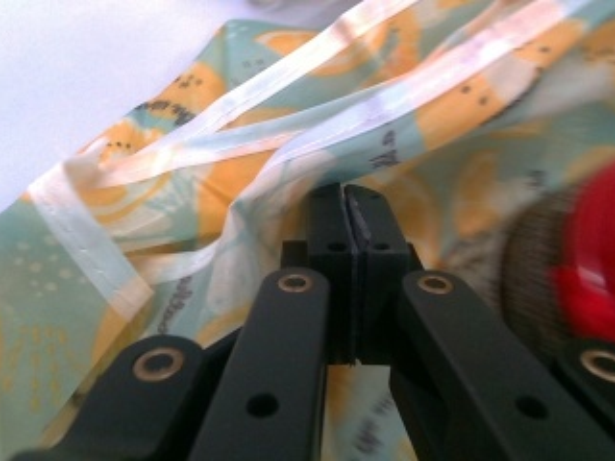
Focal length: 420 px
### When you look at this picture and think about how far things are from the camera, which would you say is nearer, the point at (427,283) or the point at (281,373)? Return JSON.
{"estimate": "point at (281,373)"}

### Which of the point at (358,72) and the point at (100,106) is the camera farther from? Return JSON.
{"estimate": "point at (100,106)"}

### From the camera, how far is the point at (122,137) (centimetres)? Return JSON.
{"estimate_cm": 11.3}

